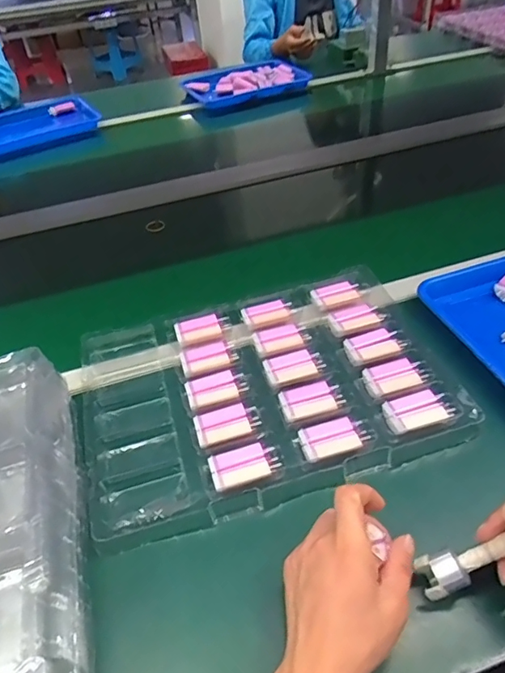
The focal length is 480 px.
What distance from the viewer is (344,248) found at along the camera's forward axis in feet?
4.203

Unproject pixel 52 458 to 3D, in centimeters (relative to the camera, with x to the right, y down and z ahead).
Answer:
(-19.0, 11.6, 45.9)

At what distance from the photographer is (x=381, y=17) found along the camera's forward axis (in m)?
1.317

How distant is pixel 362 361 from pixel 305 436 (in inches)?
4.92

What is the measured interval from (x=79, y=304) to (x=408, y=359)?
2.305 feet

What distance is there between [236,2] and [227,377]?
2293mm

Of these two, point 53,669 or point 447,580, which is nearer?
point 53,669

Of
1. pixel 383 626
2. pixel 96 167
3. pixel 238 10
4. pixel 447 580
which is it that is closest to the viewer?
pixel 383 626

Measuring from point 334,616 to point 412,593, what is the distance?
0.121m

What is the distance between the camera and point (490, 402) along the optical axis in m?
0.519

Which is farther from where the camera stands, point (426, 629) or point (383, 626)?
point (426, 629)

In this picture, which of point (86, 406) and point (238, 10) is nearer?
point (86, 406)

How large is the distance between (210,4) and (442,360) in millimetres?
2593

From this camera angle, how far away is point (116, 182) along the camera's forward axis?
1724 mm

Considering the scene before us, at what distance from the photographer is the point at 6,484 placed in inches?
18.18

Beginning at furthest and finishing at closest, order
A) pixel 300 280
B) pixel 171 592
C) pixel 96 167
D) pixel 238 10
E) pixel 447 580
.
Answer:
pixel 238 10 → pixel 96 167 → pixel 300 280 → pixel 171 592 → pixel 447 580

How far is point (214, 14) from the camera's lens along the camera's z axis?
244.8cm

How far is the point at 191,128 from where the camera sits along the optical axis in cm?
152.9

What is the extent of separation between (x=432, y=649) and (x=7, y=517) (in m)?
0.381

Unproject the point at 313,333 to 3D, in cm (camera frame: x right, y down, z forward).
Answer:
(7.8, -0.4, 61.9)

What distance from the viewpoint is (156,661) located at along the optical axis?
0.494 metres

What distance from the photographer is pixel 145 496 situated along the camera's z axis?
49.5cm

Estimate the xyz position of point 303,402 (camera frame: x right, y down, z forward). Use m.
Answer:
(0.058, 0.074, 0.541)
